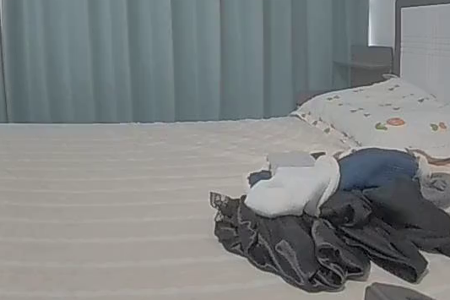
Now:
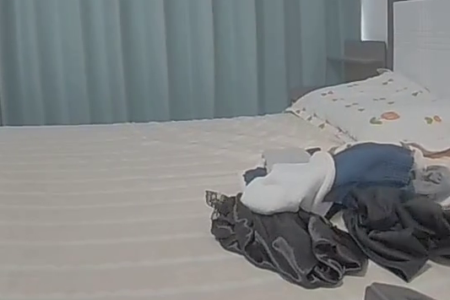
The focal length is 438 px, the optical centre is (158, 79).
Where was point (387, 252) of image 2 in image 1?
[389, 256]
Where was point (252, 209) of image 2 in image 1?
[255, 211]
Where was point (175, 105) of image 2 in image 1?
[180, 105]
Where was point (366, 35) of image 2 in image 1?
[374, 41]
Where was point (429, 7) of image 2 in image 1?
[437, 13]
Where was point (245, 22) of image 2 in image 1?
[252, 25]
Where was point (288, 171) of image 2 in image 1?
[292, 175]
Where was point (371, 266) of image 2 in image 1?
[373, 268]
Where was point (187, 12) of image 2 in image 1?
[195, 13]
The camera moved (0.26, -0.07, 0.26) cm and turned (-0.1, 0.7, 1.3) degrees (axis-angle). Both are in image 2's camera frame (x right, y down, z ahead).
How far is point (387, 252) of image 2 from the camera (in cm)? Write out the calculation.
Same point in image 1: (389, 256)
Lens distortion: too large to triangulate
Depth ≈ 54.9 cm
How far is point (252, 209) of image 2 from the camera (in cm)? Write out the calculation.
Same point in image 1: (255, 211)
Lens distortion: too large to triangulate
Depth ≈ 67.8 cm
